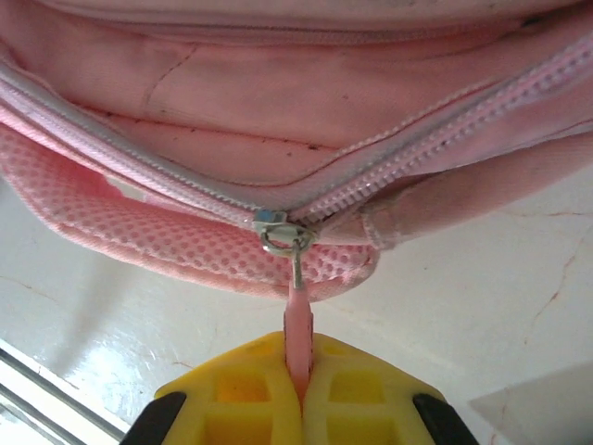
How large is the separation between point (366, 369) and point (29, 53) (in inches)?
6.34

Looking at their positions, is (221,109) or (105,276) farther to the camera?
(105,276)

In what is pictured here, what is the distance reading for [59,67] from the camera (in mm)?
140

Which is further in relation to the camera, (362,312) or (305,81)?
(362,312)

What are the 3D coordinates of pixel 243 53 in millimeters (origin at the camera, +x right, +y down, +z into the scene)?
(-20, -65, 138)

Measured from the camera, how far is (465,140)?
0.319 ft

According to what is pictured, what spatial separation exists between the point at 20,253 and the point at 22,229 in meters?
0.02

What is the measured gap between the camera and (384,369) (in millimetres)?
72

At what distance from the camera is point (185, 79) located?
137mm

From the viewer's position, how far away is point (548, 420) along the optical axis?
15.8 cm

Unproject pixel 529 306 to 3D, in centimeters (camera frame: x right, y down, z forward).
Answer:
(9.9, 3.5, 15.2)

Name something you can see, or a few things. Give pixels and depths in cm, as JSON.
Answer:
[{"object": "metal slider", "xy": [278, 227], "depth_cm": 10.0}, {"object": "student bag", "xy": [278, 101], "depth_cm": 13.2}]

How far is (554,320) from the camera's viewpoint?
15.0 centimetres

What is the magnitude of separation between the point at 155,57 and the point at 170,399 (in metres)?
0.13

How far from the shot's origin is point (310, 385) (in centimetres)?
6.7

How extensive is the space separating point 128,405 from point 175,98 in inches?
8.07

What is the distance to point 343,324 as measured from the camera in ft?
0.59

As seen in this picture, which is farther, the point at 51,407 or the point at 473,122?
the point at 51,407
